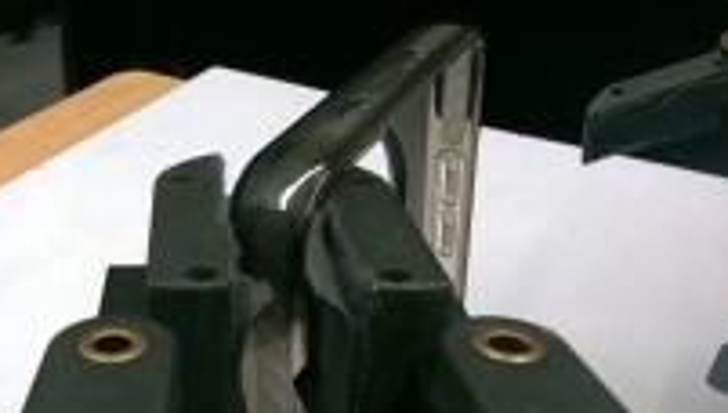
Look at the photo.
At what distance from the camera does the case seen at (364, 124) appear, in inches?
4.4 in.

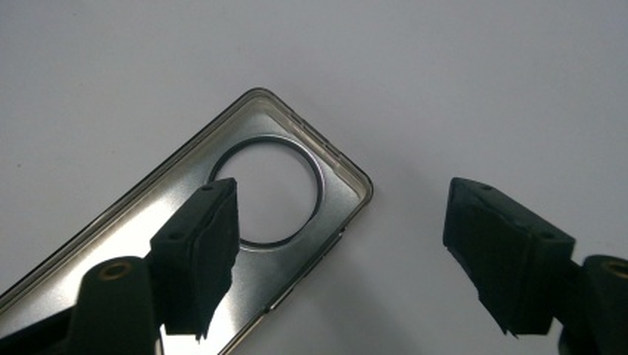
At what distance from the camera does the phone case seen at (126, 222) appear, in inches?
5.8 in.

